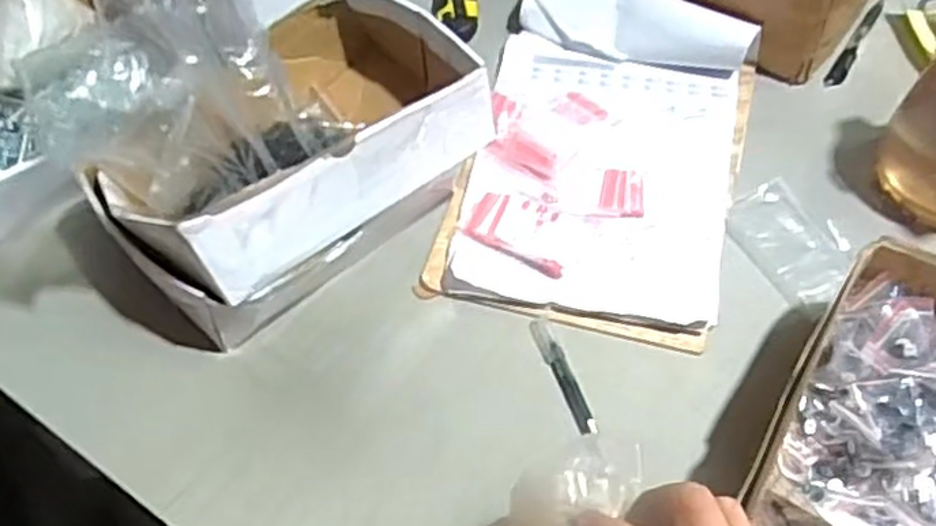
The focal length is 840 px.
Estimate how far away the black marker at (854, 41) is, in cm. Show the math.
Edge pixels: (881, 0), (829, 88)
Physical size across the line of sight ~ 9.9 cm
Size in the image = sqrt((881 - 829)**2 + (88 - 0)**2) = 102 px
Distance = focal length * physical size / size in the image = 840 * 9.9 / 102 = 81.5 cm
